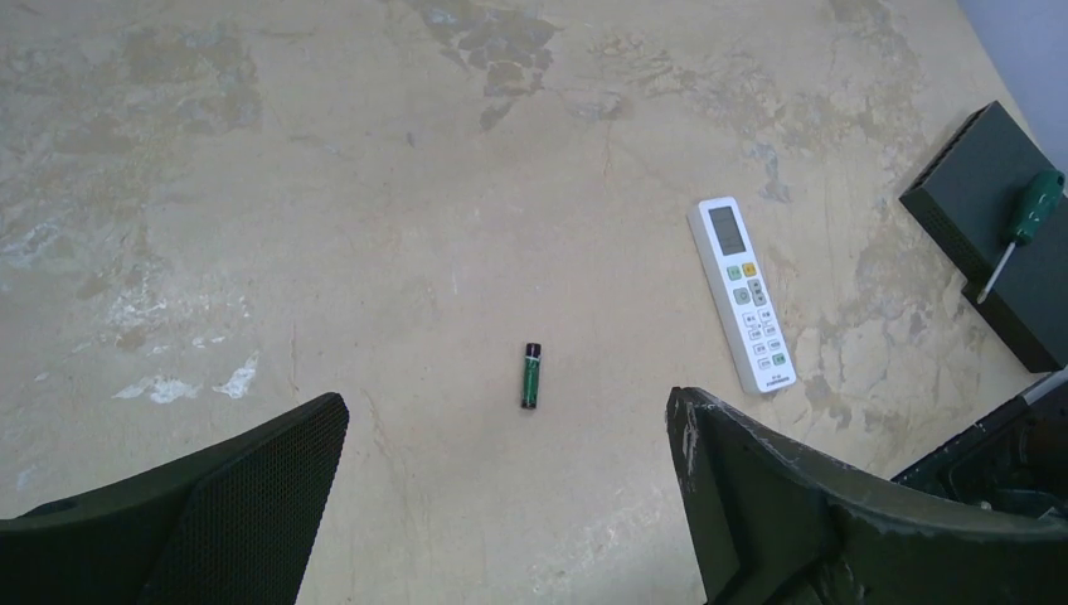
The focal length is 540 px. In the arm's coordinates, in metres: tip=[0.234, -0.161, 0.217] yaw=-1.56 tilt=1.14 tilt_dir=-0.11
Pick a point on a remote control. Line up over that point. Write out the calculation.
Remote control: pixel (732, 271)
Going straight down, the gripper lands at: (447, 435)
Offset right in the picture: about 0.202 m
Offset up in the picture: about 0.120 m
Picture right, in the arm's axes = (cos(yaw), sin(yaw)) = (cos(-1.56), sin(-1.56)) = (0.011, -1.000)
Picture up, in the arm's axes = (-sin(yaw), cos(yaw)) = (1.000, 0.011)
Move = offset right * picture right + offset up * picture up = 0.202 * (0.011, -1.000) + 0.120 * (1.000, 0.011) = (0.122, -0.201) m
New position = tip + move = (0.234, -0.161) + (0.122, -0.201) = (0.356, -0.362) m
Length of the move = sqrt(0.122^2 + (-0.201)^2) = 0.235 m
Lined up before moving (within 0.02 m)? 0.235 >= 0.02, so no
